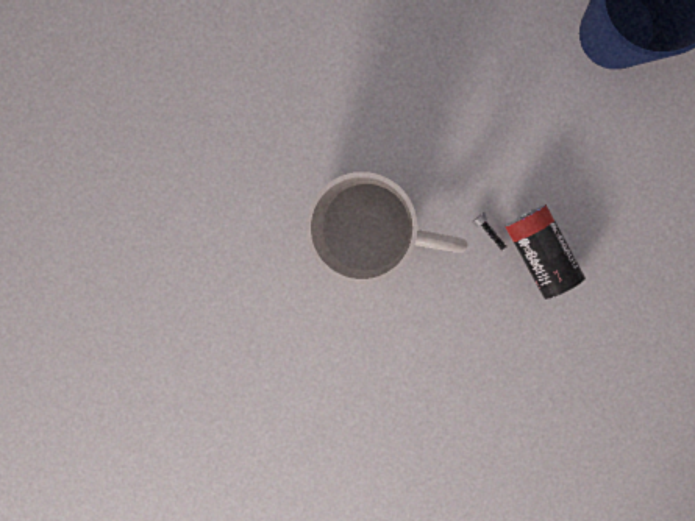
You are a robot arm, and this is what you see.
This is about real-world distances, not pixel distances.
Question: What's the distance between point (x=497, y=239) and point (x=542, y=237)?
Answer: 4 cm.

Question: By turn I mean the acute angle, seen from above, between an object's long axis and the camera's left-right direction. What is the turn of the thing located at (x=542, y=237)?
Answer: 61 deg.

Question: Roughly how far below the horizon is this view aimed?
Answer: 86 deg.

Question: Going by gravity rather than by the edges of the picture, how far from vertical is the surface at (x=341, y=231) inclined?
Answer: 90 deg.

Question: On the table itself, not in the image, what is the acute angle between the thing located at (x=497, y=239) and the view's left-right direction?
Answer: 50 deg.

